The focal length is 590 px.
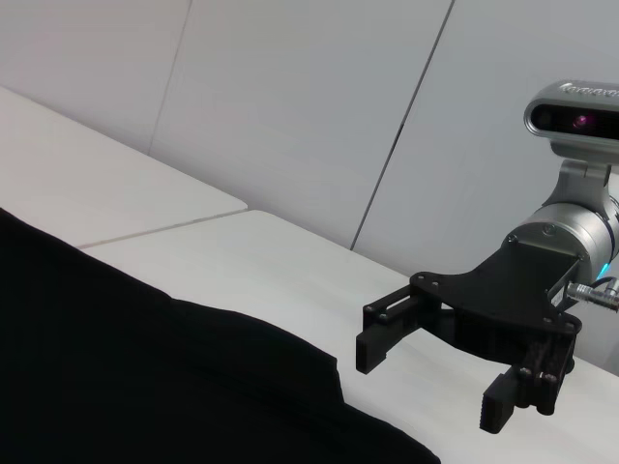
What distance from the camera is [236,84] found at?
0.905 metres

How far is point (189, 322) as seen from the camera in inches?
18.71

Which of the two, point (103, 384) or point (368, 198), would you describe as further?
point (368, 198)

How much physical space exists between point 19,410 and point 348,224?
0.614m

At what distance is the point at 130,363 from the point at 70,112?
0.728 meters

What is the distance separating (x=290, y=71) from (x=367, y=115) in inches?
5.25

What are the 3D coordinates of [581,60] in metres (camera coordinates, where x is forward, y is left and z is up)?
(0.749, -0.351, 0.221)

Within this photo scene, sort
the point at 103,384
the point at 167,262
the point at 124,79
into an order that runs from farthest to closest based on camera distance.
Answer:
the point at 124,79, the point at 167,262, the point at 103,384

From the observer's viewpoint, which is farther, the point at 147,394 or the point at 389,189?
the point at 389,189

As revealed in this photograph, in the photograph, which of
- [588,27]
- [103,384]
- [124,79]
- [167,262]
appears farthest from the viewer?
[124,79]

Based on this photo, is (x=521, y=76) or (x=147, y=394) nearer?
(x=147, y=394)

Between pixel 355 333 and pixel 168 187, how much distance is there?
385 mm

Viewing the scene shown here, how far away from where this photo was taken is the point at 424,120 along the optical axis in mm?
824

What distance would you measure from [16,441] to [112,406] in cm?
5.9

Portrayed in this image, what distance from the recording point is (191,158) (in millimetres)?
952

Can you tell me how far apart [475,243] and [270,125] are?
1.147 feet

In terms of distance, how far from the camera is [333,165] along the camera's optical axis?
34.62 inches

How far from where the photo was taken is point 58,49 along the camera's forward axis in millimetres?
989

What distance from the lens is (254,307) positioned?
56.5 centimetres

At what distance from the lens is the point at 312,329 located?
567 mm

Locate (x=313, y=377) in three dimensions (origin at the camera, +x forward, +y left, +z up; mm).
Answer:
(460, -8, -111)

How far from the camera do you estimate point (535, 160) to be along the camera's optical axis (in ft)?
2.583

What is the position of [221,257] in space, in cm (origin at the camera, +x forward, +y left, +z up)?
(65.5, 9.1, -2.5)
